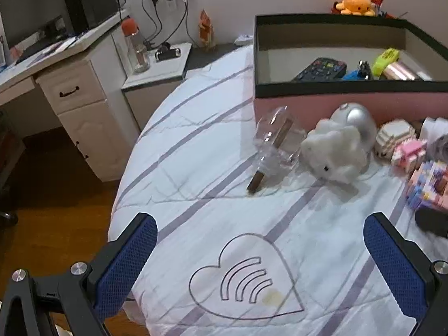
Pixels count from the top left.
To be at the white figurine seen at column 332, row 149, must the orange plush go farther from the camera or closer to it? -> Closer
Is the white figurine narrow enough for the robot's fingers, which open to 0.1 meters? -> Yes
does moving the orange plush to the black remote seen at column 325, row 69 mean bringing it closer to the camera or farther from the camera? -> Closer
